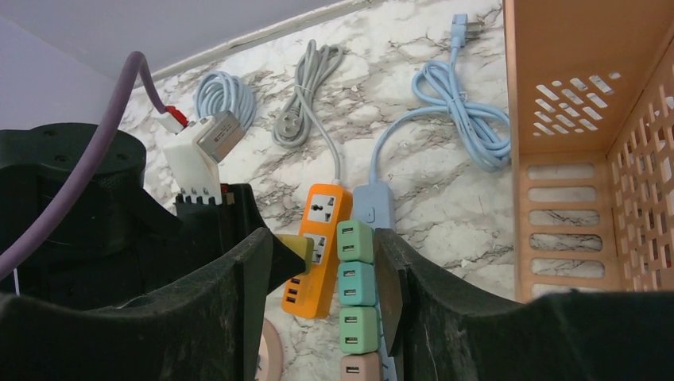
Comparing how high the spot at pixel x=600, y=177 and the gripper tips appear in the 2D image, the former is higher.
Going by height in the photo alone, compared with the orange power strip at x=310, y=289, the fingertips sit higher.
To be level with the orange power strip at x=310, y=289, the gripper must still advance 8.6 centimetres.
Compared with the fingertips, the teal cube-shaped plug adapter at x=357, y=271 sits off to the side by 2.4 centimetres to the right.
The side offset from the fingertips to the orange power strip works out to 2.6 centimetres to the left.
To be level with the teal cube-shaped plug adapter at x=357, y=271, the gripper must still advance 7.1 centimetres.
